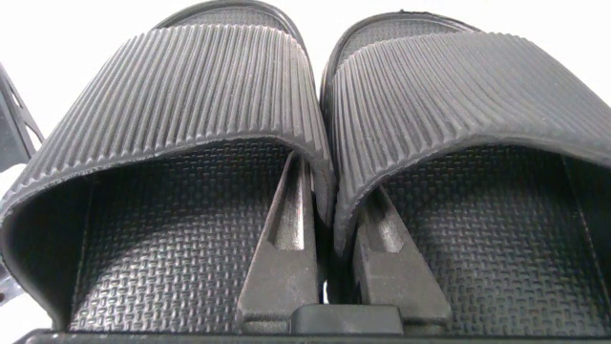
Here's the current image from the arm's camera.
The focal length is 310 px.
Q1. How far away from the viewer does the surface at [202, 165] sit?
Options: 6.8 cm | 2.3 cm | 11.5 cm | 4.0 cm
A1. 11.5 cm

Q2. Which is more close to camera, the surface at [169, 170] or the surface at [487, 24]?
Options: the surface at [169, 170] | the surface at [487, 24]
A2. the surface at [169, 170]

Q3. How far apart, point to point, are the surface at [169, 170] and the surface at [202, 165]?
Options: 1.2 cm | 2.3 cm
A3. 1.2 cm

Q4. Find the distance between the surface at [501, 22] and the camera.
Options: 12.8 cm | 18.5 cm | 26.9 cm | 8.8 cm
A4. 26.9 cm

Q5. Could you estimate how far the surface at [268, 162] is from the camera?
Options: 11.2 cm | 22.9 cm
A5. 11.2 cm

